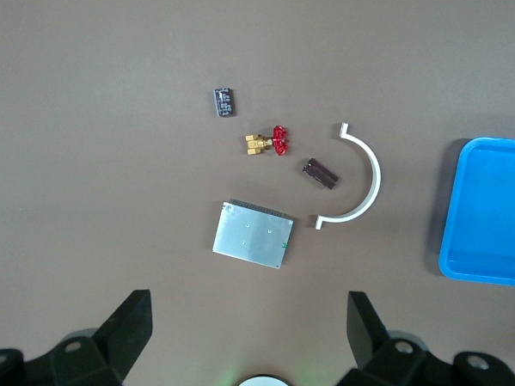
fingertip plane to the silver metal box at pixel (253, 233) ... 43.9 centimeters.
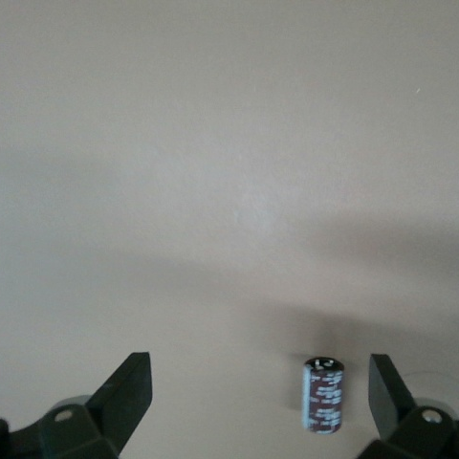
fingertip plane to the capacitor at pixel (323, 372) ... 9.7 centimeters.
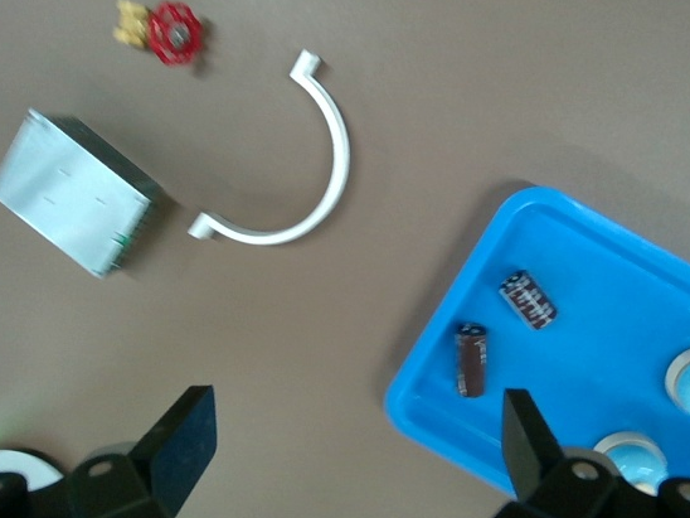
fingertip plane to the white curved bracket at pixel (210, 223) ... 28.4 centimeters.
